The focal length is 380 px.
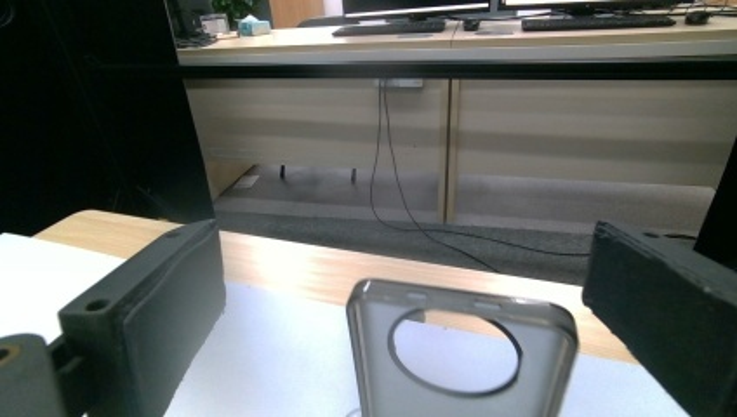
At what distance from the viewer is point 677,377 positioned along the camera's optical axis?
0.228 feet

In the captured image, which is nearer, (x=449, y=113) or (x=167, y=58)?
(x=167, y=58)

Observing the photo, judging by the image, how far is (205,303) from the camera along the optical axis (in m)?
0.084

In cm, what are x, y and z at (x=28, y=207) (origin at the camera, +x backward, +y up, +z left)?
(-124.1, -0.1, 112.3)

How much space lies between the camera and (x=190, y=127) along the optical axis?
1.252 m

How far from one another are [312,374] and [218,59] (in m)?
1.176

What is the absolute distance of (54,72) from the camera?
125.1 centimetres

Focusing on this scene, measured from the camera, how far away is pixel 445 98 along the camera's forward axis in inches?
52.68

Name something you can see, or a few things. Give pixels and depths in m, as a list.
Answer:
- case (461, 357): 0.300 m

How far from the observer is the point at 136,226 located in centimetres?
54.2

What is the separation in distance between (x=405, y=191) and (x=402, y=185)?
0.067m

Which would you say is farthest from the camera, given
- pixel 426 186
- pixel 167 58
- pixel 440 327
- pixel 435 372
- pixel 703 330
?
pixel 426 186

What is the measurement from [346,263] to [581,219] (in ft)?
4.867

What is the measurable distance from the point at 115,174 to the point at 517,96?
1.481 m

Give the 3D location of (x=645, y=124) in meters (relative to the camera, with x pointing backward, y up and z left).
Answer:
(-1.216, 0.270, -0.902)

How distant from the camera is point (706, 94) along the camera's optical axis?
1133 mm

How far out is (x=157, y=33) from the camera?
1.120 meters
